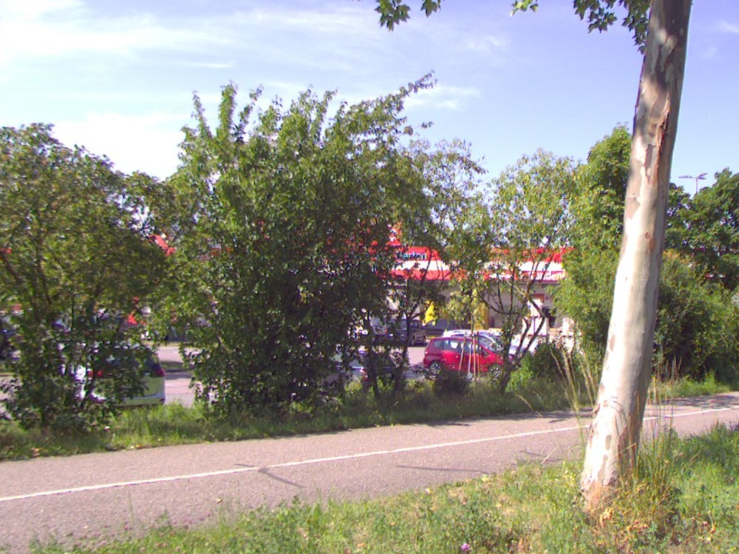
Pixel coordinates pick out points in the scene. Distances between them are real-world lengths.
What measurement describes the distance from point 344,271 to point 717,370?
12.7 metres

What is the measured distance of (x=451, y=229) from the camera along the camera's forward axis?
15556 mm

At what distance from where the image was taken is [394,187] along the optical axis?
11.8 metres

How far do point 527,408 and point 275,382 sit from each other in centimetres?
467

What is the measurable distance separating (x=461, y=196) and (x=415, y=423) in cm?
434

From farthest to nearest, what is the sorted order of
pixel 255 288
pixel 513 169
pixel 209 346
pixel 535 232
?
pixel 513 169 → pixel 535 232 → pixel 209 346 → pixel 255 288

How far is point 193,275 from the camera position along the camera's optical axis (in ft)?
36.6

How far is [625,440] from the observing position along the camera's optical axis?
9.36m

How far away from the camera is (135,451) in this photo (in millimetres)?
8615

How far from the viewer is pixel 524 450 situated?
866cm

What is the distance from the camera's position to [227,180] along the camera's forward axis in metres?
10.9

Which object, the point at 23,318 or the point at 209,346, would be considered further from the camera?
the point at 209,346

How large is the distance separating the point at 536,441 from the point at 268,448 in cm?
331

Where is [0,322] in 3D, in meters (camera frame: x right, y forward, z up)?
(-4.90, 10.53, -0.60)

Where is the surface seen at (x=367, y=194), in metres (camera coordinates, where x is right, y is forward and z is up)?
(-0.01, 12.59, 1.29)

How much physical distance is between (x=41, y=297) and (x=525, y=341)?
9555mm

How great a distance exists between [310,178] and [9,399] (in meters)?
4.89

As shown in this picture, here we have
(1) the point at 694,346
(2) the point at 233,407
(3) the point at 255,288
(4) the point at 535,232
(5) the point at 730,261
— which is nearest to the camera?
(2) the point at 233,407

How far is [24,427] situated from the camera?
32.0ft

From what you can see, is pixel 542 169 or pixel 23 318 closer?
pixel 23 318

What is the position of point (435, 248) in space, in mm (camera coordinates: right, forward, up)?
(1175, 13430, 476)

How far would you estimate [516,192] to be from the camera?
48.9ft
